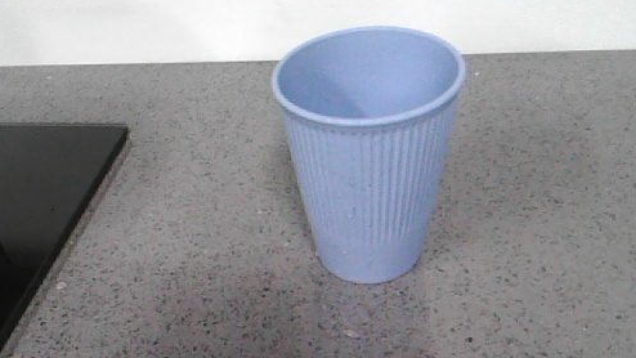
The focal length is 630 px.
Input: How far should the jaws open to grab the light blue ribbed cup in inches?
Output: 2.8 inches
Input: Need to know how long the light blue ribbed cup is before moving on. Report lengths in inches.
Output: 4.7 inches
